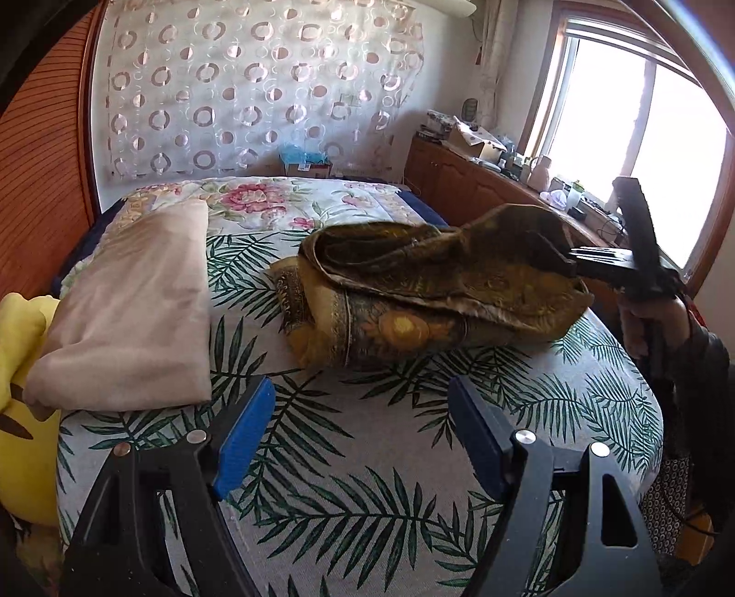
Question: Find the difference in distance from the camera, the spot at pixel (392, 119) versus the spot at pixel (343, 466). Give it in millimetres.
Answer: 1484

